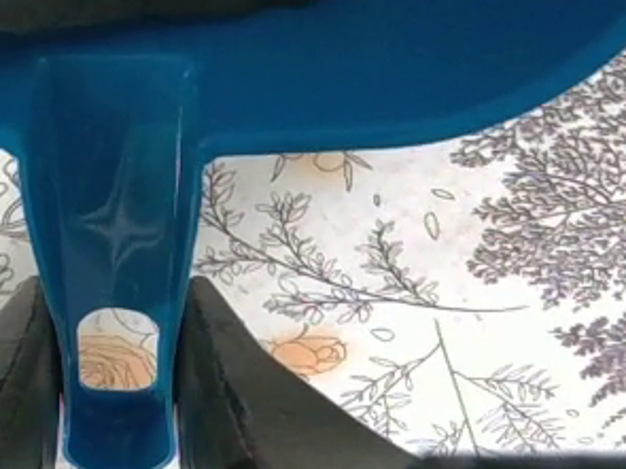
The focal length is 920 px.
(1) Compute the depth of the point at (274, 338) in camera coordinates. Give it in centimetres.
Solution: 24.0
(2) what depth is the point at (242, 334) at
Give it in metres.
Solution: 0.115
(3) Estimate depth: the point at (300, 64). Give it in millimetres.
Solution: 105
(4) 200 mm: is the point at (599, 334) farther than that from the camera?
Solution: yes
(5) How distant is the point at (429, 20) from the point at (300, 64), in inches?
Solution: 0.6
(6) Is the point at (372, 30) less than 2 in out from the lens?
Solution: no
